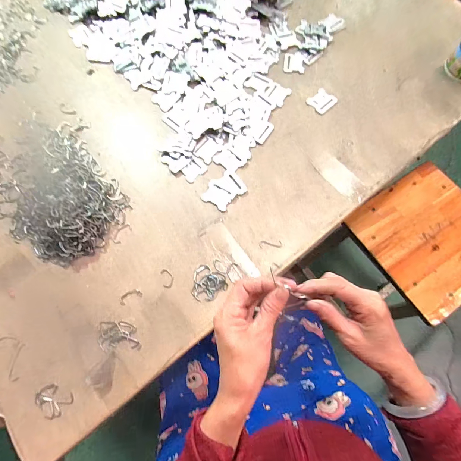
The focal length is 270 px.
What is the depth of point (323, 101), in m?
0.552
